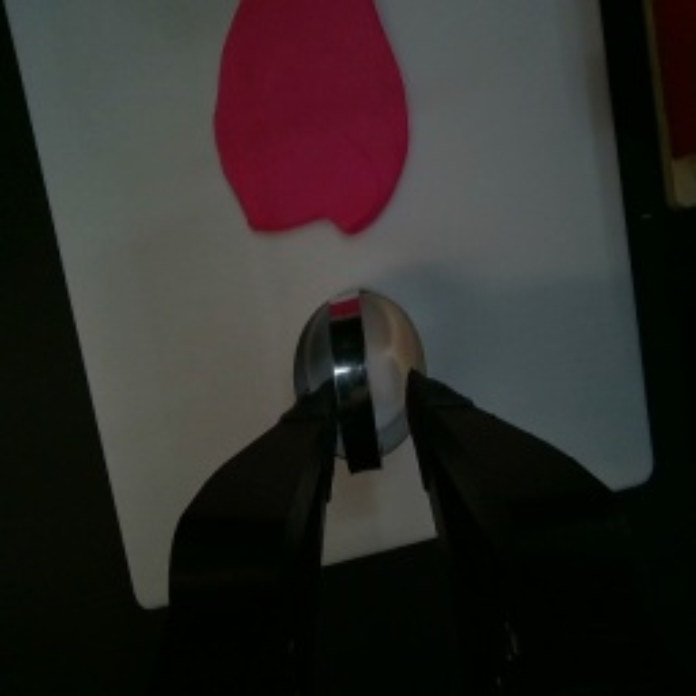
### i need the depth for pixel (x=583, y=77)
Report lengths in inches.
It's about 7.2 inches away.

### How far away does pixel (x=618, y=303) sit from the point where this was shot? Report lengths in inches.
The depth is 7.5 inches.

### Pixel (x=436, y=368) is how far from the camera? Report lengths in inches.
Somewhere near 7.8 inches.

